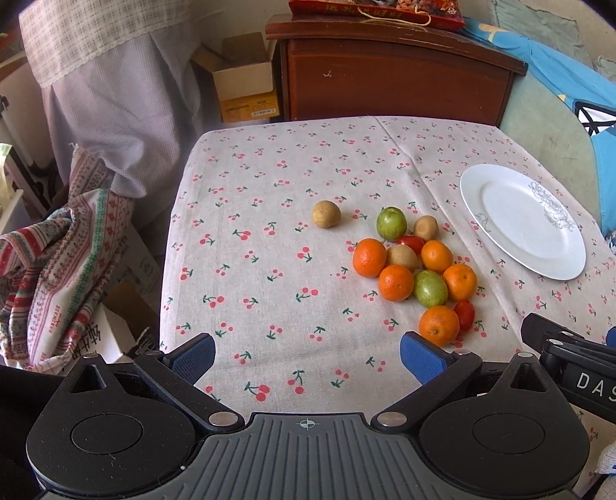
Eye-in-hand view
Operator: How far away from the viewer does the spot at pixel column 538, row 281 sit, in cm? Just the number.
Robot: 23
Operator: From the viewpoint of this shot, is the spot at pixel column 201, row 298 under 15 centimetres away?
Robot: no
Operator: Is it the spot at pixel column 355, row 50 or the spot at pixel column 121, row 152 that's farther from the camera?
Robot: spot at pixel column 121, row 152
